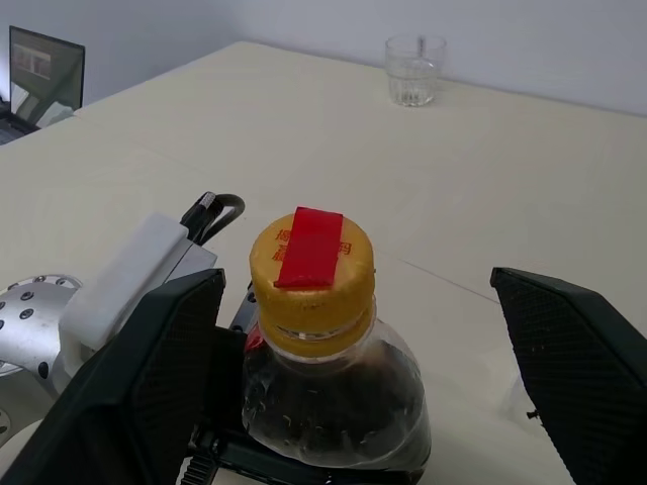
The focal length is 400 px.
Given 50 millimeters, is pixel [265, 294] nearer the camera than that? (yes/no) No
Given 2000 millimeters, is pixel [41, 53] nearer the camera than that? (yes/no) Yes
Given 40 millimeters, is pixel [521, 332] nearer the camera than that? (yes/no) No
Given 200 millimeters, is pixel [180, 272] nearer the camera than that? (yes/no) Yes
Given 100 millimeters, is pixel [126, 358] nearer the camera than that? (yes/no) Yes
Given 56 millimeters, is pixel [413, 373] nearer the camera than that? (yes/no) No
